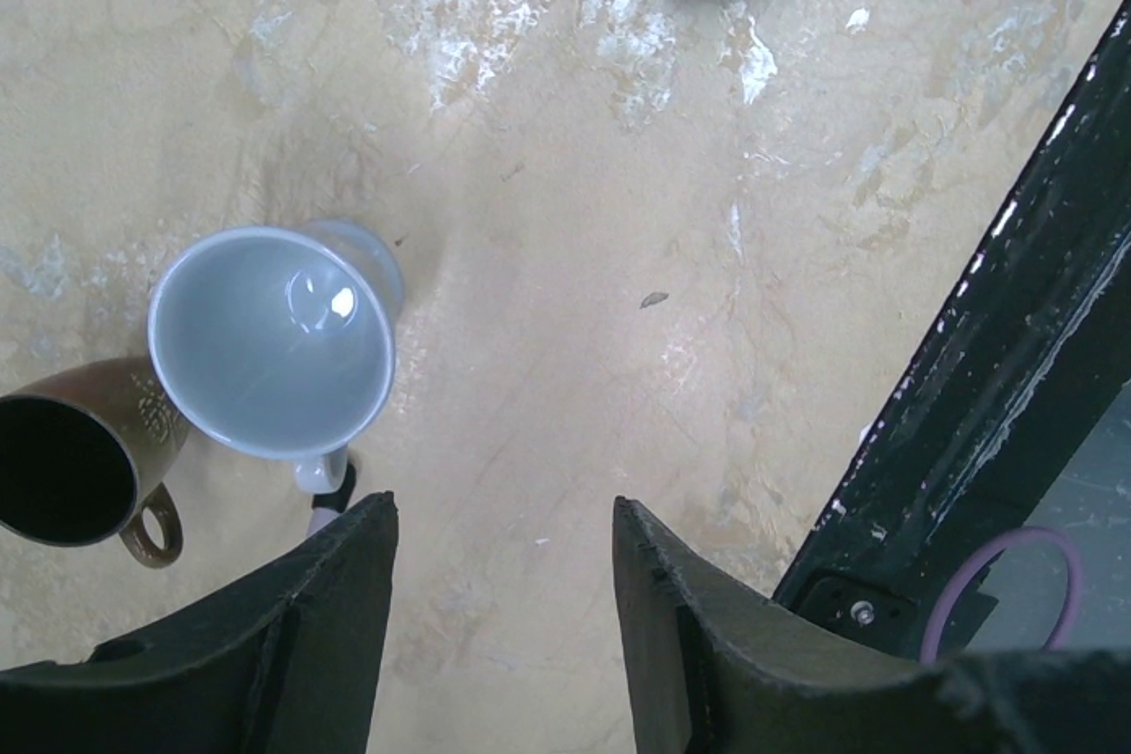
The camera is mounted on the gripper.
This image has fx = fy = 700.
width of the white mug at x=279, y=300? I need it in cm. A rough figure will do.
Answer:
8 cm
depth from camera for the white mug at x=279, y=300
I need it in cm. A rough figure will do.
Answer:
31 cm
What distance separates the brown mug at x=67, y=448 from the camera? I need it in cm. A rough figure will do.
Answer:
31 cm
